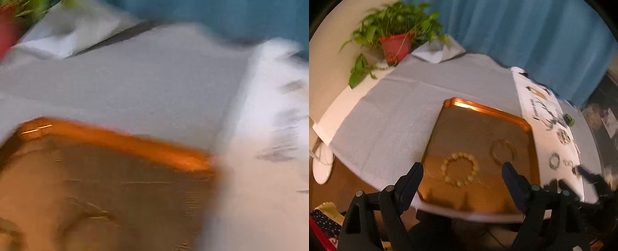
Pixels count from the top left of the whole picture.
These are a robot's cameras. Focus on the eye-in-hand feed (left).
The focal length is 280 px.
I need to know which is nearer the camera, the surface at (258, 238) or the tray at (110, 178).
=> The surface at (258, 238)
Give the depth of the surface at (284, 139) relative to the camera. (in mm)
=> 308 millimeters
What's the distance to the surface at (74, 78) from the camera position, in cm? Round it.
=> 45 centimeters
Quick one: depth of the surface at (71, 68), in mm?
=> 488 millimeters
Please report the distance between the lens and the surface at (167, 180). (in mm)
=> 256 millimeters
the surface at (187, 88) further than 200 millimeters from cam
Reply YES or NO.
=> YES
